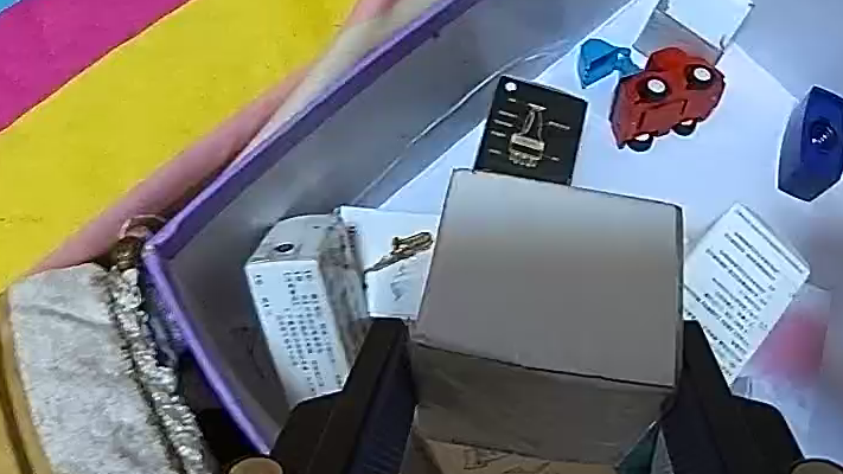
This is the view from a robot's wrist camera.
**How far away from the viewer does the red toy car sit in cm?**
31.9 centimeters.

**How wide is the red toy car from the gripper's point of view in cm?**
5.5 centimeters.

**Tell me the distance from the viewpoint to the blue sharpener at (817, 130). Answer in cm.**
33.8 centimeters.

